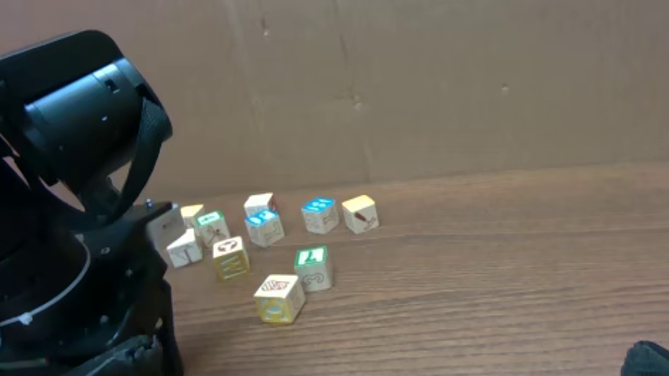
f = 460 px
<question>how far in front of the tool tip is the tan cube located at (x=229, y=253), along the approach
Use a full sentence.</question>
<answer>The approach depth from the fingertips to the tan cube located at (x=229, y=253) is about 33.1 cm.</answer>
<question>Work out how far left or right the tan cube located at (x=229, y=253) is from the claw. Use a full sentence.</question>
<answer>Lining my fingers up with the tan cube located at (x=229, y=253) takes a sideways move of 18.1 cm left.</answer>
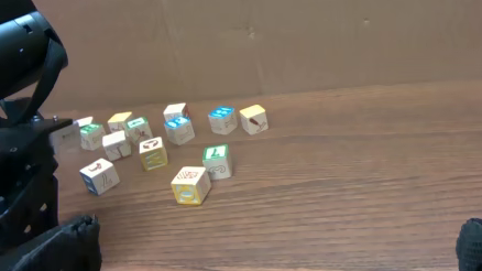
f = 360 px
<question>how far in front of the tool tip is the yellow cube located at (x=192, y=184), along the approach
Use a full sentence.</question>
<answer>The approach depth from the fingertips to the yellow cube located at (x=192, y=184) is about 24.5 cm.</answer>
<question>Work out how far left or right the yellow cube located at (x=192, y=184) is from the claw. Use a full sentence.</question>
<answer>Lining my fingers up with the yellow cube located at (x=192, y=184) takes a sideways move of 10.6 cm left.</answer>
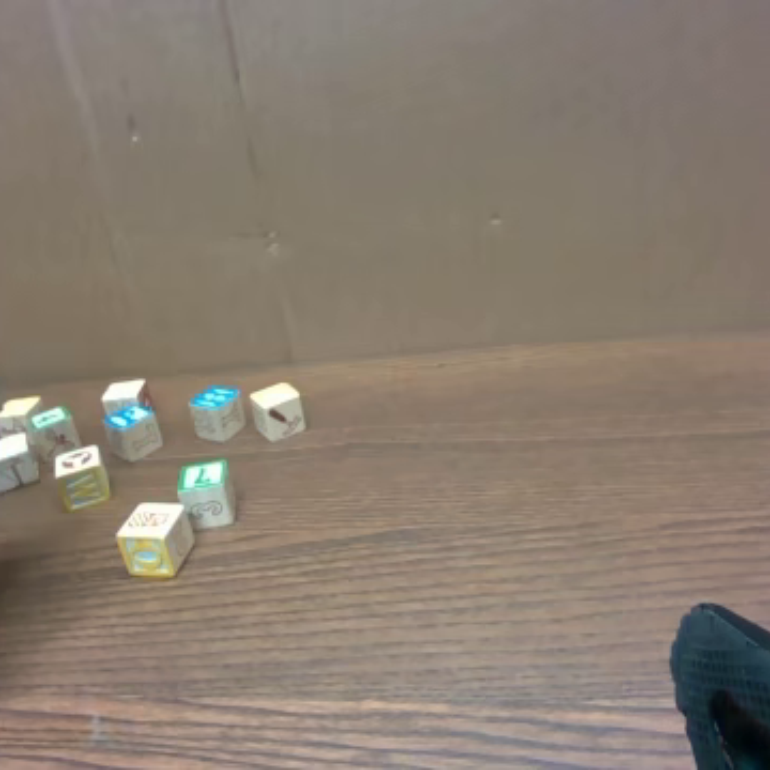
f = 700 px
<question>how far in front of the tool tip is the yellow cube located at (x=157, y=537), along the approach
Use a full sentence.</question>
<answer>The approach depth from the fingertips to the yellow cube located at (x=157, y=537) is about 24.5 cm.</answer>
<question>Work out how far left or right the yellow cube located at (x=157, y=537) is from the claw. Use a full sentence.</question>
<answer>Lining my fingers up with the yellow cube located at (x=157, y=537) takes a sideways move of 10.6 cm left.</answer>
